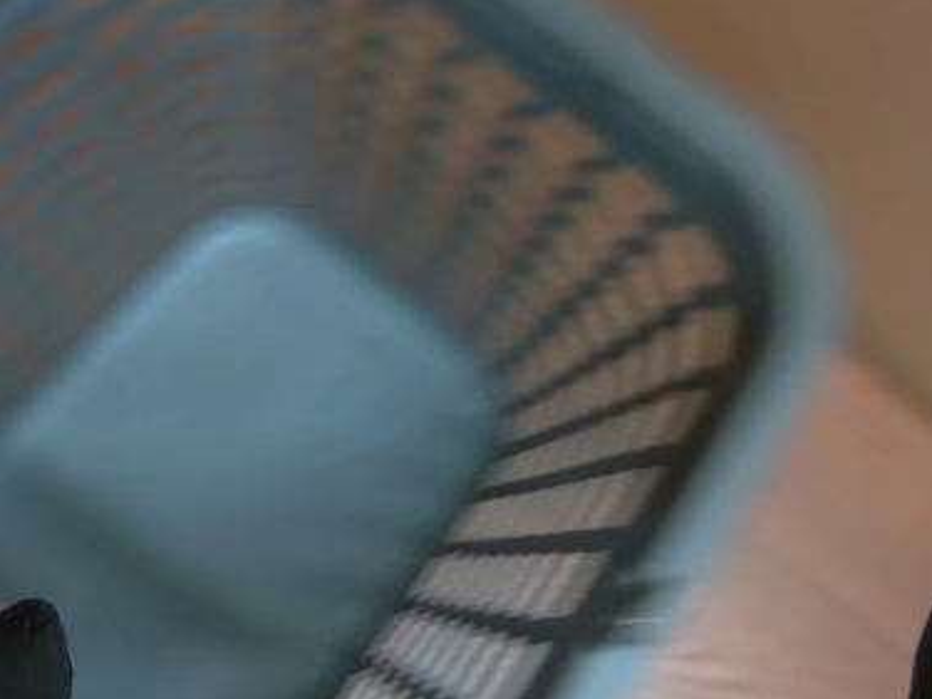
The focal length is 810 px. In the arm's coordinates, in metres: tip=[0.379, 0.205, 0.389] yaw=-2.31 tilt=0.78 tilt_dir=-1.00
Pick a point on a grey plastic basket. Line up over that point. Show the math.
Grey plastic basket: pixel (63, 85)
Spot straight below the gripper: (300, 611)
Gap right in the image ~ -0.111 m
Gap up in the image ~ 0.190 m
Image right, in the arm's axes = (cos(yaw), sin(yaw)) = (cos(-2.31), sin(-2.31)) = (-0.674, -0.739)
Image up, in the arm's axes = (-sin(yaw), cos(yaw)) = (0.739, -0.674)
Move = gap right * image right + gap up * image up = -0.111 * (-0.674, -0.739) + 0.190 * (0.739, -0.674) = (0.215, -0.046) m
New position = tip + move = (0.379, 0.205) + (0.215, -0.046) = (0.594, 0.159) m
Length of the move = sqrt(0.215**2 + (-0.046)**2) = 0.220 m
Lined up before moving (within 0.02 m)? 0.220 >= 0.02, so no
